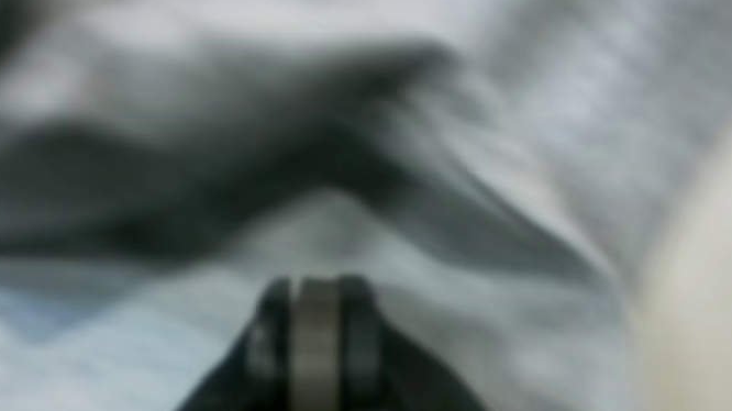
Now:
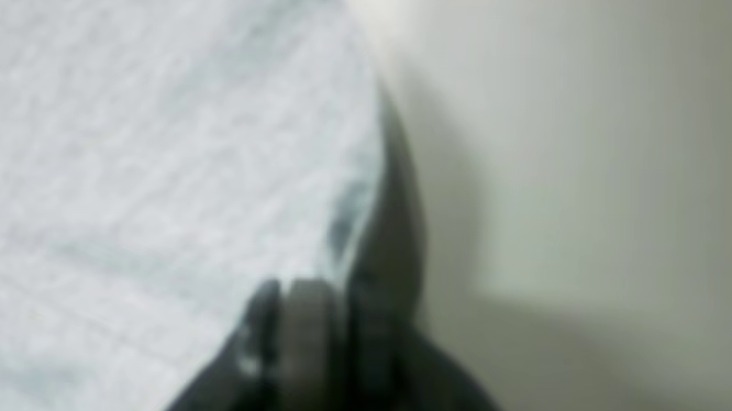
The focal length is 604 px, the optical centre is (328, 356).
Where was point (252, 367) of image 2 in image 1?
on the gripper
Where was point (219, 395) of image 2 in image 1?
on the gripper
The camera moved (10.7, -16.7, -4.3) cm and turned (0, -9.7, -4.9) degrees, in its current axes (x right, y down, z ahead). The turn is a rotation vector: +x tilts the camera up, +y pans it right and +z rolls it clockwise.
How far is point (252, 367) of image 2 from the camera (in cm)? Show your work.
Same point in image 1: it moves with the camera, so can't triangulate
Depth by eye: about 9.3 cm
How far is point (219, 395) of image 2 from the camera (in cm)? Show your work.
Same point in image 1: it moves with the camera, so can't triangulate
Depth by eye: about 8.8 cm
